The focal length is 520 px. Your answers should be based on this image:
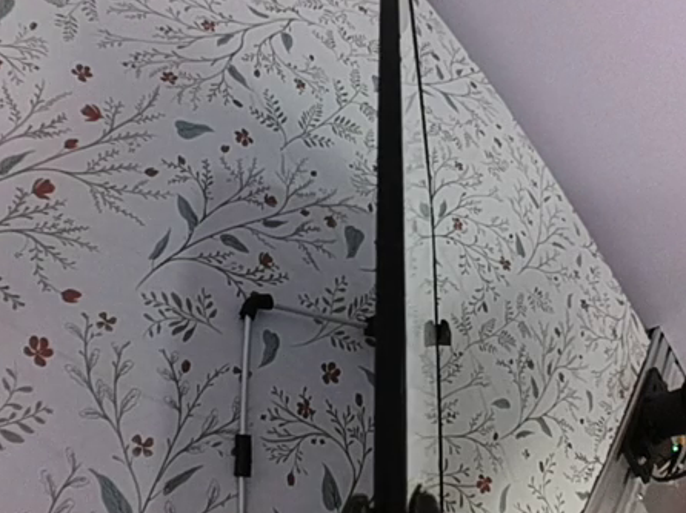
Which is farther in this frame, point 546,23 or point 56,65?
point 546,23

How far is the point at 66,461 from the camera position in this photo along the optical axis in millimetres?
243

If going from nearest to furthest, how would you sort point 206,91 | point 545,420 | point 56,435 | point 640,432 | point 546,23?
point 56,435, point 206,91, point 545,420, point 640,432, point 546,23

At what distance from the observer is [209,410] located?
30.6 cm

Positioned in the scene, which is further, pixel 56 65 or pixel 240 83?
pixel 240 83

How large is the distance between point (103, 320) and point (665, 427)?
2.065ft

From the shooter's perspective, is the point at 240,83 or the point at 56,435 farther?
the point at 240,83

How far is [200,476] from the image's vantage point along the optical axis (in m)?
0.283

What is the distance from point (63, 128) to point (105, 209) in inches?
2.77

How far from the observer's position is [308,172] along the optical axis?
0.445m

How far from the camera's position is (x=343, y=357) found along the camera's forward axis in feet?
1.252

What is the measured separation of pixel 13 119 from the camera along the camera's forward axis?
304 millimetres

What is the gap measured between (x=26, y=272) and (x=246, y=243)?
0.517ft

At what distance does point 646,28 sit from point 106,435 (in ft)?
2.598

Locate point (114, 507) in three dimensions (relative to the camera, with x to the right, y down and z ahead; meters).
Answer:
(-0.127, 0.136, 0.246)

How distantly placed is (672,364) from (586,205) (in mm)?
303

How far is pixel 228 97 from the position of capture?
1.406 ft

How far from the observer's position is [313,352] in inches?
14.51

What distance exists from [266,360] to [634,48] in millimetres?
668

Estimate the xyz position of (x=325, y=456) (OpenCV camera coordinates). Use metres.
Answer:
(-0.013, 0.134, 0.335)

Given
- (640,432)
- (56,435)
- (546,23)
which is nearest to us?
(56,435)

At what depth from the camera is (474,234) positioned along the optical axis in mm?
549

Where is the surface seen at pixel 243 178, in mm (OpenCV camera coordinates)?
(-77, -60, 400)
